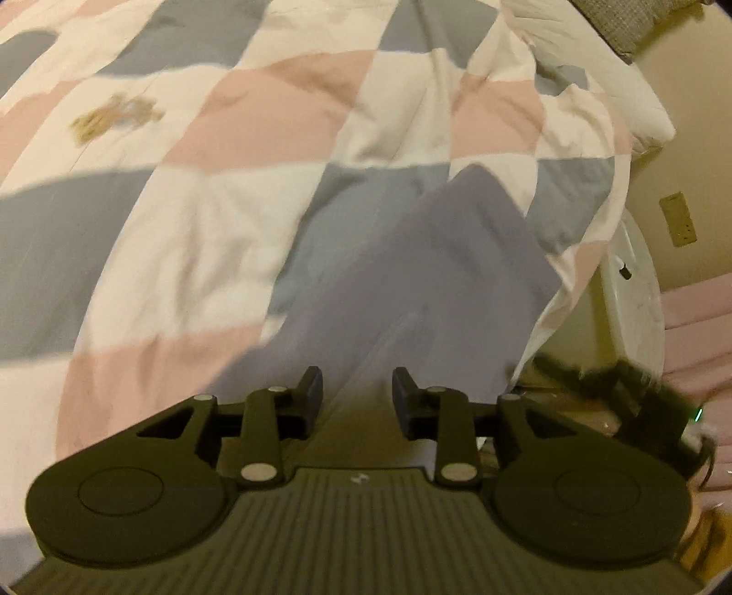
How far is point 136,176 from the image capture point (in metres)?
0.184

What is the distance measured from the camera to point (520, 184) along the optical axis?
0.310 metres

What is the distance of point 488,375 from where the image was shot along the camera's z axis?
258 millimetres

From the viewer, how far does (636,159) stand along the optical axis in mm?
617

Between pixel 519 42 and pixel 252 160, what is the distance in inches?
15.56

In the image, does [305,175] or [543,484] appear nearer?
[543,484]

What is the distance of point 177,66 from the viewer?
0.712ft

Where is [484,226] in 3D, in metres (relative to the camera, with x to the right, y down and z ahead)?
(0.109, -0.059, 0.285)

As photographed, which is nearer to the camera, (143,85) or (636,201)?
(143,85)

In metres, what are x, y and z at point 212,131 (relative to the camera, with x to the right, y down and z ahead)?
(-0.114, -0.123, 0.223)

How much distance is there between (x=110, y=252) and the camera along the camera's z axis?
0.168 m

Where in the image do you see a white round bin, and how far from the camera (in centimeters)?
(636, 293), 56.7 centimeters

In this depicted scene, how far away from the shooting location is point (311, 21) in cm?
24.0

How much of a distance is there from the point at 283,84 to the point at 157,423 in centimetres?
27.9

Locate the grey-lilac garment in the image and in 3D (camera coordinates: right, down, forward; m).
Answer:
(439, 284), at (0.060, -0.007, 0.256)

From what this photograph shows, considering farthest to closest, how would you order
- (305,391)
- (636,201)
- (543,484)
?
(636,201)
(305,391)
(543,484)

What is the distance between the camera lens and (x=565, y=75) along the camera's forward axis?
33.2 centimetres

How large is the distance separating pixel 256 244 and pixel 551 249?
0.298 meters

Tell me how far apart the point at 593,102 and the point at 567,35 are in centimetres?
29.7
